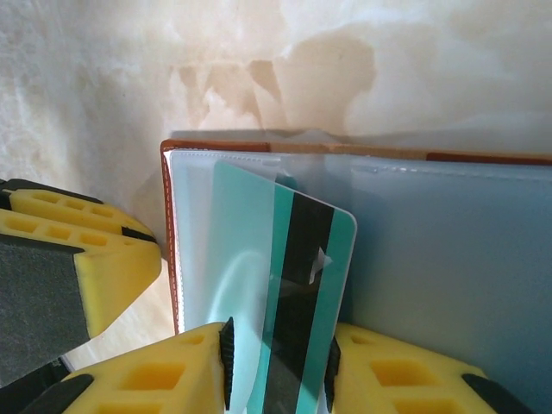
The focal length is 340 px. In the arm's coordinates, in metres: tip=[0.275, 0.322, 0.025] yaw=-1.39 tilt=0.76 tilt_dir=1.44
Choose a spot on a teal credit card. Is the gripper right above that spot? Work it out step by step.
Teal credit card: at (313, 232)
Spot straight below the gripper: (278, 338)
Offset right in the picture ≈ 0.011 m
Offset up in the picture ≈ 0.033 m
Picture right, in the arm's axes = (cos(yaw), sin(yaw)) = (cos(-1.39), sin(-1.39)) = (0.180, -0.984)
Picture up, in the arm's axes = (-sin(yaw), cos(yaw)) = (0.984, 0.180)
Move = offset right × picture right + offset up × picture up = 0.011 × (0.180, -0.984) + 0.033 × (0.984, 0.180) = (0.034, -0.005) m
Goal = tip + move = (0.275, 0.322) + (0.034, -0.005) = (0.309, 0.317) m
Distance to move = √(0.034² + (-0.005)²) = 0.034 m
Lined up (within 0.02 m)? 0.034 ≥ 0.02, so no
